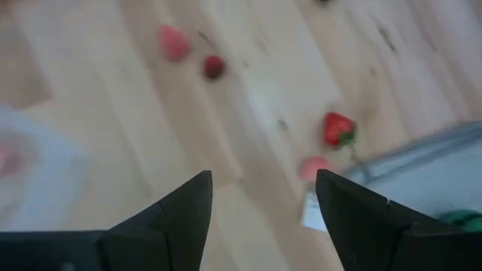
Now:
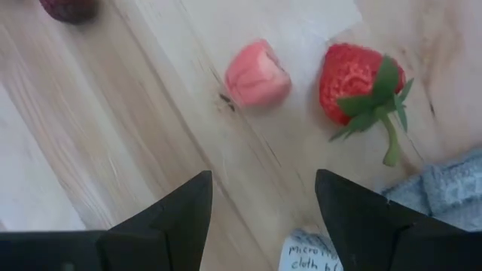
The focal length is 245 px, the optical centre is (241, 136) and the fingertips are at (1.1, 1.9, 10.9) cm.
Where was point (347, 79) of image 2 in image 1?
[339, 126]
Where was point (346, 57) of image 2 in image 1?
[336, 118]
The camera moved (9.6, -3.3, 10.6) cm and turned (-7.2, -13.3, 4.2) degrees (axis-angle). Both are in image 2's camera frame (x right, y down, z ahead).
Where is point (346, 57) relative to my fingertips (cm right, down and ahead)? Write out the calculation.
Match in image 1: (336, 118)
Lens distortion: small
Without the rotation = (336, 118) rotated by (7.2, 13.3, -4.2) degrees = (409, 72)
Parallax in x = 409 − 346 = 63 px
Pixels from centre = 409 − 241 = 168 px
Depth = (focal length × move right − pixels from centre × move ahead) ÷ parallax = (245 × 9.6 − 168 × 10.6) ÷ 63 = (2352 − 1780.8) ÷ 63 = 571.2 ÷ 63 = 9.1 cm
Right of the camera = (x − centre x) × depth ÷ focal length = (346 − 241) × 9.1 ÷ 245 = 3.9 cm
Down from the camera = (y − centre y) × depth ÷ focal length = (57 − 136) × 9.1 ÷ 245 = -2.9 cm
Offset = (right, down, depth) − fingertips = (3.9, -2.9, 9.1) − (1.1, 1.9, 10.9) = (2.8, -4.8, -1.8) cm
Between the fingers? no
